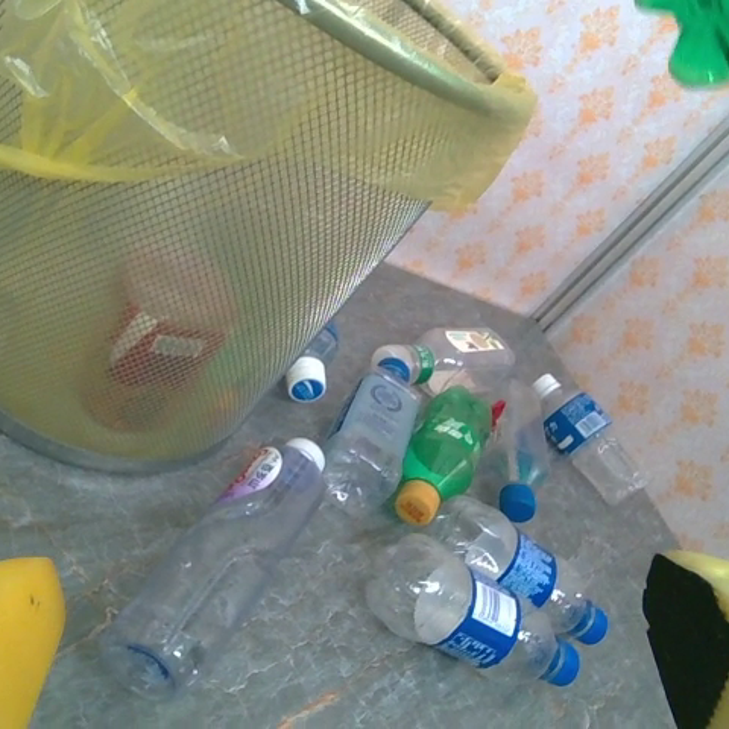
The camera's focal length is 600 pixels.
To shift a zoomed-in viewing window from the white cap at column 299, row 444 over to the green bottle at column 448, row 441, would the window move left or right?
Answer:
right
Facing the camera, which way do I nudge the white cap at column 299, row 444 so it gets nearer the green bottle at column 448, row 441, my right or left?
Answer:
left
